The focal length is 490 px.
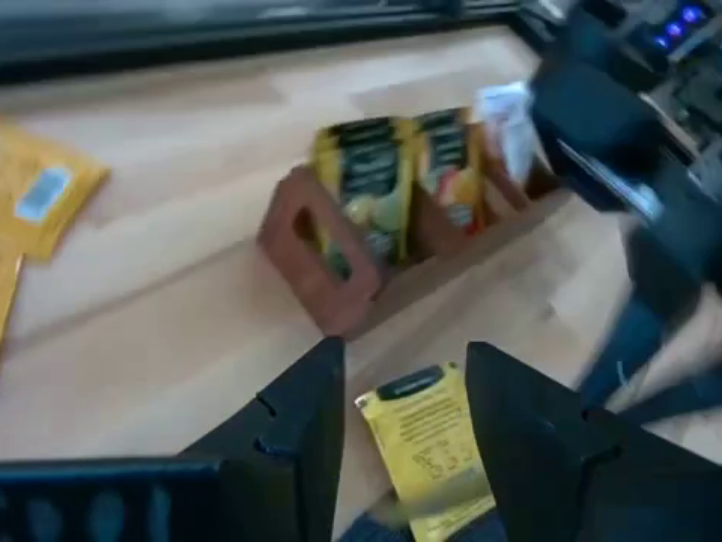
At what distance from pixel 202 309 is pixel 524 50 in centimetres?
52.0

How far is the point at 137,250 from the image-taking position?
241 mm

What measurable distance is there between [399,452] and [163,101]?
0.245m

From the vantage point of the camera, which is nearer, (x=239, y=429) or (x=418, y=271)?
(x=239, y=429)

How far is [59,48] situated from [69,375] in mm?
183

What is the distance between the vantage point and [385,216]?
27.0 centimetres

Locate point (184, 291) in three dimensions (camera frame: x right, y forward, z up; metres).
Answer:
(-0.087, 0.240, -0.010)

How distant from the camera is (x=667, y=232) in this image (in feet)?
0.478

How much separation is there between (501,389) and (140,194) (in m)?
0.232

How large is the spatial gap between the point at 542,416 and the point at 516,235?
1.012 feet

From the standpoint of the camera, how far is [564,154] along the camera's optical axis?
189mm

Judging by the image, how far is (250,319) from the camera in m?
0.246

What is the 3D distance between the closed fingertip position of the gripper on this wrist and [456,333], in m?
0.196

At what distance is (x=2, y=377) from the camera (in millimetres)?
189

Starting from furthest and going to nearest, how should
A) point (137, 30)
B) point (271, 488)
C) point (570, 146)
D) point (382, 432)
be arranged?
point (137, 30)
point (382, 432)
point (570, 146)
point (271, 488)

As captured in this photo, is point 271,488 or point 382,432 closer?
point 271,488

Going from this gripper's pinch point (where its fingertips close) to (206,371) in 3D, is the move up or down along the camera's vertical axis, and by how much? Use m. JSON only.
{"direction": "down", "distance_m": 0.026}

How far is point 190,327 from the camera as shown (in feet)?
0.757

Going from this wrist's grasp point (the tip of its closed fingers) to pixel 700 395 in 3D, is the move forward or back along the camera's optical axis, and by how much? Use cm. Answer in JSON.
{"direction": "forward", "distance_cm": 3.0}

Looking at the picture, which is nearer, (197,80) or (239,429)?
(239,429)

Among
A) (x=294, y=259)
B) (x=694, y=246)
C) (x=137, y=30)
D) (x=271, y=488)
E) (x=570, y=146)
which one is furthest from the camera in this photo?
(x=137, y=30)

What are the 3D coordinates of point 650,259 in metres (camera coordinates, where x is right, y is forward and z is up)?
(0.088, 0.146, 0.003)

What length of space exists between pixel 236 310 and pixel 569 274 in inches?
10.39

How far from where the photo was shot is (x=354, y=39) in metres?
0.428

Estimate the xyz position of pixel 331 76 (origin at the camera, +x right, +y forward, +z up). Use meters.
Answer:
(-0.023, 0.387, 0.154)

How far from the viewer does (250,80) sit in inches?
13.52

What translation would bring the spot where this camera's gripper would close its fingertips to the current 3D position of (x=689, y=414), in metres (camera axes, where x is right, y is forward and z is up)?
(0.086, 0.032, -0.023)
